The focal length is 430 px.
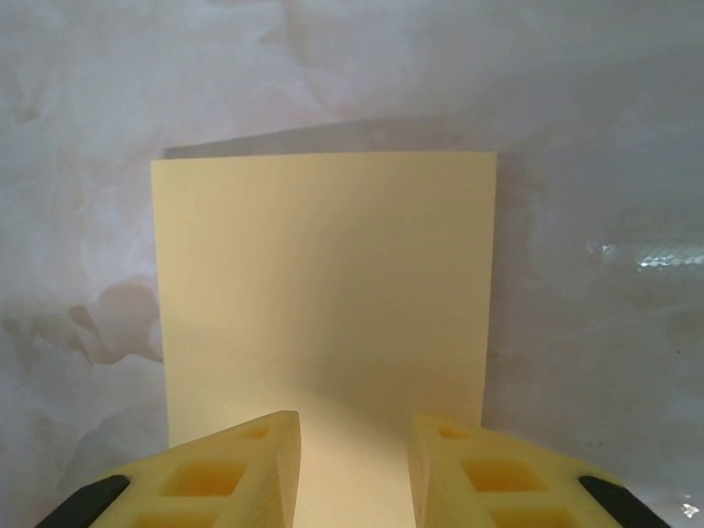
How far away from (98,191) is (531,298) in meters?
0.130

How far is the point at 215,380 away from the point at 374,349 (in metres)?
0.047

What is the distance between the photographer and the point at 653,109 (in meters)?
0.084

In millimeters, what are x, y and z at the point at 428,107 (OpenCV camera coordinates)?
(17, -37, 99)

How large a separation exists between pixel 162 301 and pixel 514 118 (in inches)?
3.97

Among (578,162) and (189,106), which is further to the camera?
(189,106)

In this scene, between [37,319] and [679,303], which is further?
[37,319]

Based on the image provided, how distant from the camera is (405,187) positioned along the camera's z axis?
89 mm

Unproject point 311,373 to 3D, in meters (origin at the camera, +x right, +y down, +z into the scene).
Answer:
(-0.010, 0.025, 0.101)

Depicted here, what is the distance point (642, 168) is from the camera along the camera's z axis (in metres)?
0.086

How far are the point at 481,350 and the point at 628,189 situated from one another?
44 millimetres

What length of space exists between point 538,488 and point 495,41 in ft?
0.285

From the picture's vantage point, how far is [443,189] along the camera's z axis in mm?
89

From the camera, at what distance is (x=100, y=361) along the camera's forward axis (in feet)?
0.468

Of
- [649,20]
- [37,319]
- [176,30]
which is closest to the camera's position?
[649,20]

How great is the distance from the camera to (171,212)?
4.48 inches

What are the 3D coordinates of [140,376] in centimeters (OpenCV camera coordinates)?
(-6.8, 3.4, 13.7)

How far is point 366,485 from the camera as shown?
102mm

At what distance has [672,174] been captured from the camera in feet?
0.276

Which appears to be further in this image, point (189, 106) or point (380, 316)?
point (189, 106)

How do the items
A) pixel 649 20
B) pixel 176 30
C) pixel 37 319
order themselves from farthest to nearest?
pixel 37 319, pixel 176 30, pixel 649 20

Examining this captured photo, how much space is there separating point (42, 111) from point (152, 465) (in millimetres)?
131

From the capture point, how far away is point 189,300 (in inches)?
4.53
